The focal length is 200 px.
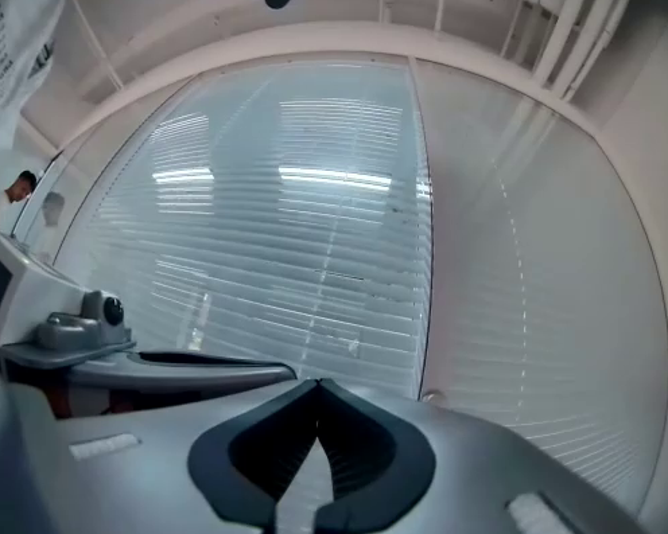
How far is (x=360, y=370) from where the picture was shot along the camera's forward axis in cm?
24.9

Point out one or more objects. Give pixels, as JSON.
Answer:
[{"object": "blinds", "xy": [291, 250]}, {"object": "knob", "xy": [427, 396]}]

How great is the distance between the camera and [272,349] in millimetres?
263

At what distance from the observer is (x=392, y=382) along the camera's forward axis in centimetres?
23.9

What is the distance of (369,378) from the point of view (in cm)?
24.3
